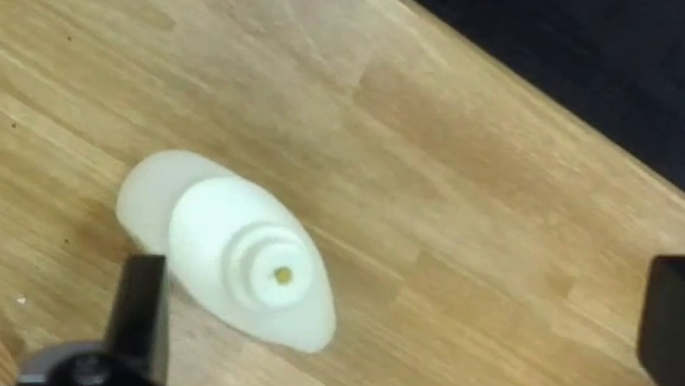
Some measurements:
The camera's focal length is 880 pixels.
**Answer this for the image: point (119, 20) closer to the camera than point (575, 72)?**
Yep.

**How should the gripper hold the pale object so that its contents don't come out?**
Gently, without squeezing, and keep it upright

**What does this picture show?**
A pale, translucent squeeze bottle seen from above on a wooden surface, with dark gripper fingers at the lower edges of the view.

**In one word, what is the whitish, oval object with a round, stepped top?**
Bottle

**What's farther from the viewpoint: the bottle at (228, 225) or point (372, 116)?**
Point (372, 116).

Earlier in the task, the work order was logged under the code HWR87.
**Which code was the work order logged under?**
HWR87

